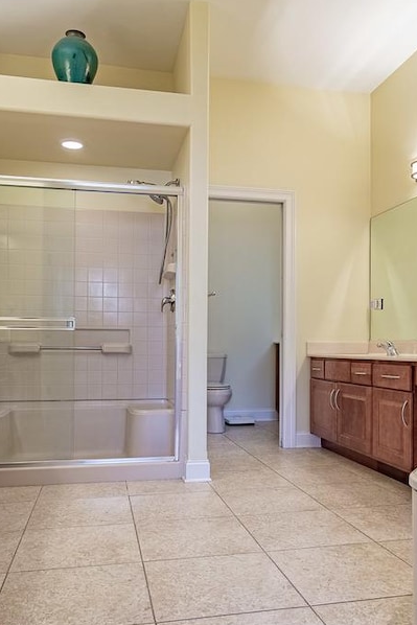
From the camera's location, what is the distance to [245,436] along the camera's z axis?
4.66m

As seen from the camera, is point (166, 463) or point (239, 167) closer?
point (166, 463)

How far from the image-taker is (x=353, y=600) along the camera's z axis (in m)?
1.56

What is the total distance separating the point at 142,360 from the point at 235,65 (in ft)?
7.38

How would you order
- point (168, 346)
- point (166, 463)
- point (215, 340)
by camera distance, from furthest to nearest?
point (215, 340), point (168, 346), point (166, 463)

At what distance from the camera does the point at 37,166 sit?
4.01 meters

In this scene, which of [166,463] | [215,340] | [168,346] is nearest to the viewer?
[166,463]

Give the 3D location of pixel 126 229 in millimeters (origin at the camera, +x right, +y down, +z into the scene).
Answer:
(-621, -629, 4096)

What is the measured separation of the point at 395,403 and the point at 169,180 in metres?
2.34

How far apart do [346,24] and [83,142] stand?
183 centimetres

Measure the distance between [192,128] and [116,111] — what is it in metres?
0.45

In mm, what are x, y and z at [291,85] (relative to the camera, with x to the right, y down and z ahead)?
(641, -1742, 4136)

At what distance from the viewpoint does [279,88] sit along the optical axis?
4.13 meters

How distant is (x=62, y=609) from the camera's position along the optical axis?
154 cm

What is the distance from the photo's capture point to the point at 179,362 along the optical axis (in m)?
3.23

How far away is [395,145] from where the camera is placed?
3.88m

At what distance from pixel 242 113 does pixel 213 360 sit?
7.95 ft

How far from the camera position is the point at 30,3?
323cm

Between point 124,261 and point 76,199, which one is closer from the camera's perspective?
point 76,199

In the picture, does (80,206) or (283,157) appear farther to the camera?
(283,157)

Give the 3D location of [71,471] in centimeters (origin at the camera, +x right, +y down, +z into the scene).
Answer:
(-79, 93, 302)

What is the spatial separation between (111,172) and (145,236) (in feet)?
1.85

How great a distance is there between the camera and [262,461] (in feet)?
11.8
